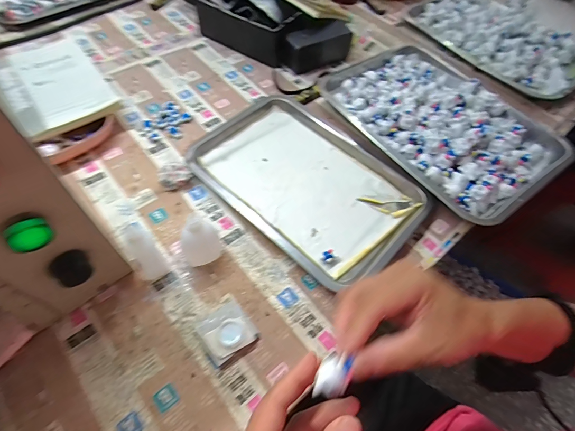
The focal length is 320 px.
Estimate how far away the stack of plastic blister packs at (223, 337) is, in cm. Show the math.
Opposite edges: (204, 349), (247, 317)
Actual span ≈ 5.7 cm
Apparent span = √((247 - 204)² + (349 - 317)²) = 54 px
Distance from the camera = focal length · actual span / apparent span = 320 · 5.7 / 54 = 33.8 cm
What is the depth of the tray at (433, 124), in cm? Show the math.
Opposite edges: (363, 59), (531, 198)
Actual span ≈ 34.7 cm
Apparent span = √((531 - 363)² + (198 - 59)²) = 218 px
Distance from the camera = focal length · actual span / apparent span = 320 · 34.7 / 218 = 50.9 cm
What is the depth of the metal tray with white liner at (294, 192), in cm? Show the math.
Opposite edges: (230, 119), (393, 258)
Actual span ≈ 30.5 cm
Apparent span = √((393 - 230)² + (258 - 119)²) = 214 px
Distance from the camera = focal length · actual span / apparent span = 320 · 30.5 / 214 = 45.6 cm
